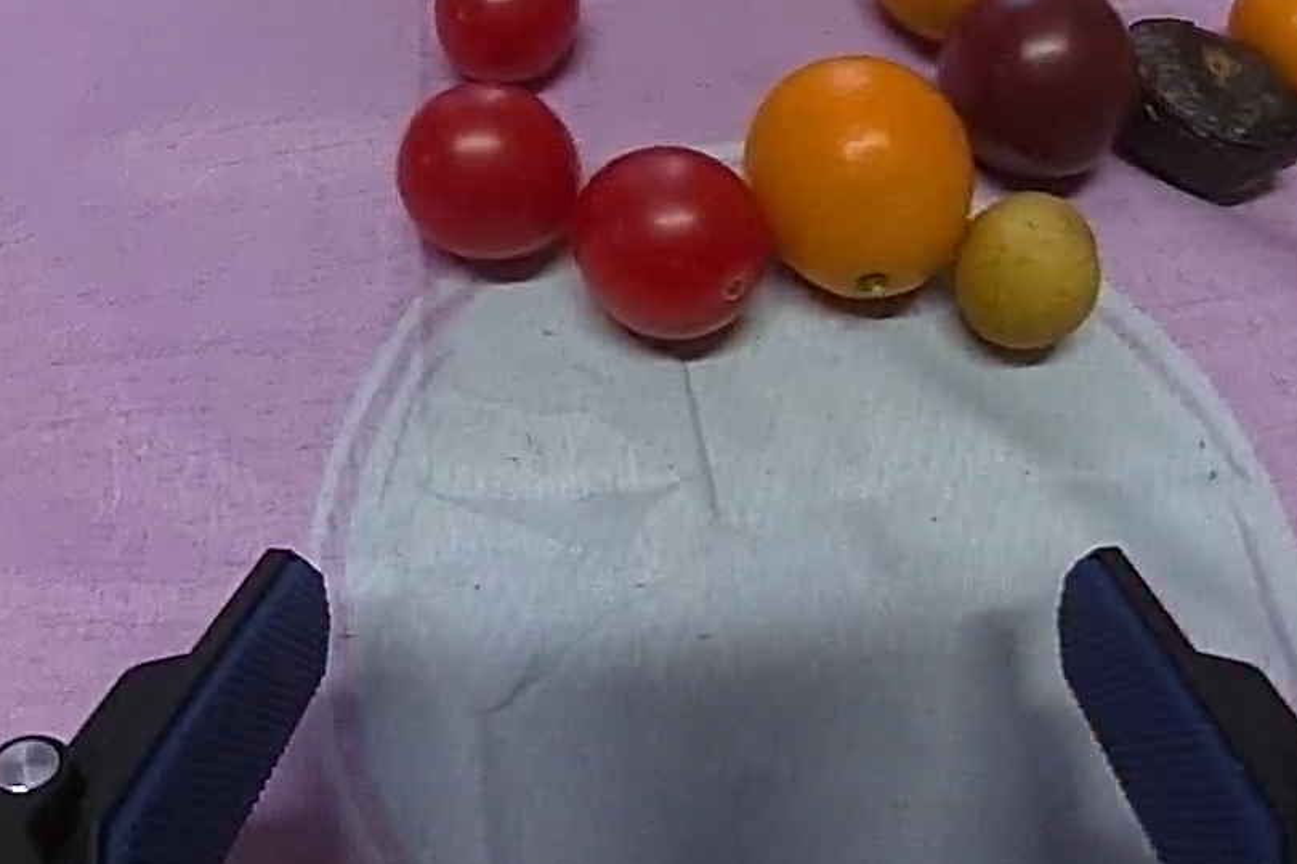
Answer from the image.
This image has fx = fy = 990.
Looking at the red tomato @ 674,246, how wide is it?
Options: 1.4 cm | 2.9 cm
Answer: 2.9 cm
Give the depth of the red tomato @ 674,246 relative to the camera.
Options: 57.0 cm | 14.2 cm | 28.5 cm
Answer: 14.2 cm
